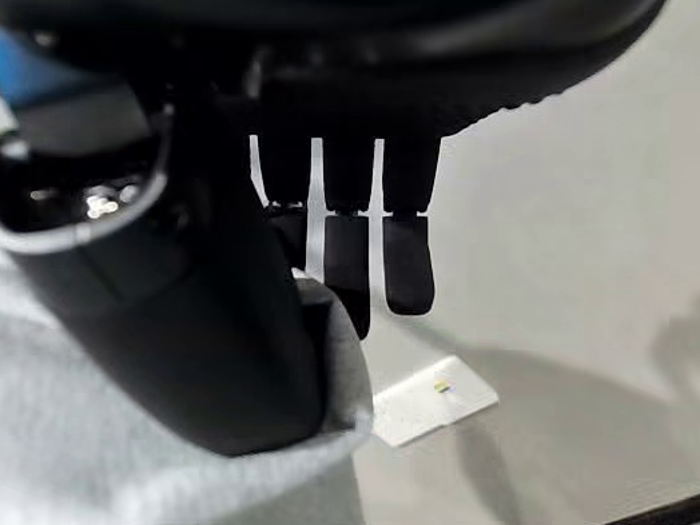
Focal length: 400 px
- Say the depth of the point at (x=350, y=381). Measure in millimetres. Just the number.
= 94
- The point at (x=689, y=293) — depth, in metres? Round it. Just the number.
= 0.38
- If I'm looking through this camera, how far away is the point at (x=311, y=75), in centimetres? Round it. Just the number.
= 6
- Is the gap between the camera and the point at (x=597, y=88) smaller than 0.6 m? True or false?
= True
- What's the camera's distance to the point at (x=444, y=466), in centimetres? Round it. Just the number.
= 54
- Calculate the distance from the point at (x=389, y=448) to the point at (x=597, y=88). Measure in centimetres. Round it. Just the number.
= 46
